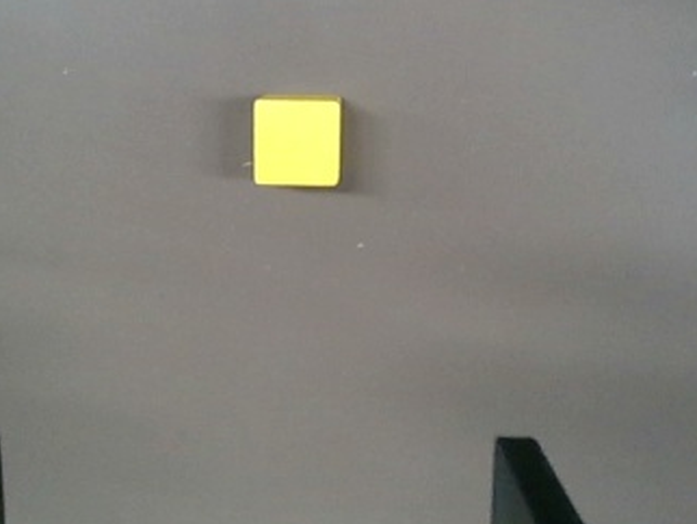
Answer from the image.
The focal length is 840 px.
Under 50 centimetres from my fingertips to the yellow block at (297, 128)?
Yep.

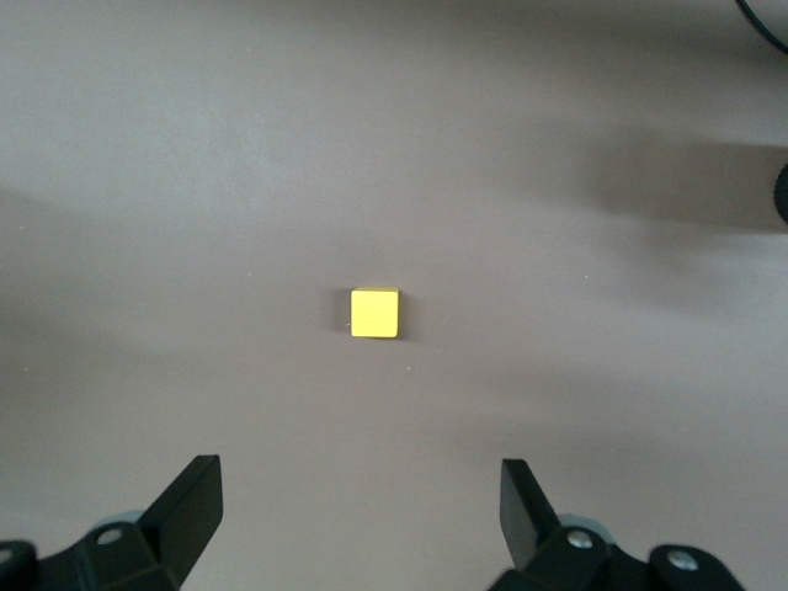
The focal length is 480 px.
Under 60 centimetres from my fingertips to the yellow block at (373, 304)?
Yep.

